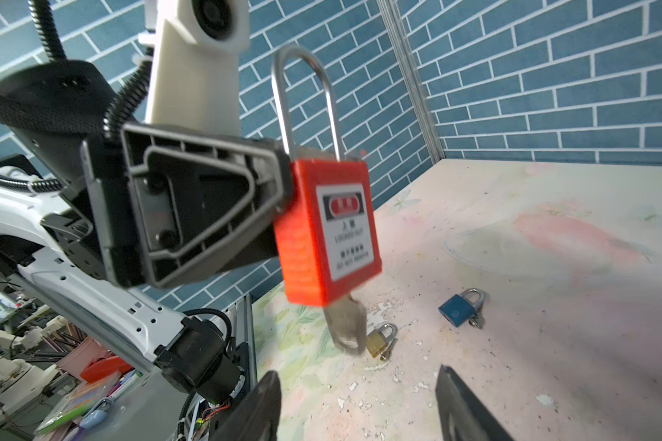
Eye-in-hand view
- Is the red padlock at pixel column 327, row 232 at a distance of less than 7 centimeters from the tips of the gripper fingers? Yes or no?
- yes
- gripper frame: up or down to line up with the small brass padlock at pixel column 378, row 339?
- down
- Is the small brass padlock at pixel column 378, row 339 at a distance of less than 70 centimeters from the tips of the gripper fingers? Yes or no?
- yes
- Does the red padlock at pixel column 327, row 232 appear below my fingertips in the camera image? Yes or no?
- no
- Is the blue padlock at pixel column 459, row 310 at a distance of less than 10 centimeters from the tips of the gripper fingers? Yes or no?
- no
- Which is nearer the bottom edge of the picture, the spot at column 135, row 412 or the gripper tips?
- the spot at column 135, row 412
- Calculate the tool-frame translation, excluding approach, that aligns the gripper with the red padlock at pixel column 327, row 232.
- left: 0.8 centimeters, then up: 4.8 centimeters
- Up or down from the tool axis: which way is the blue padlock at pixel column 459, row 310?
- down
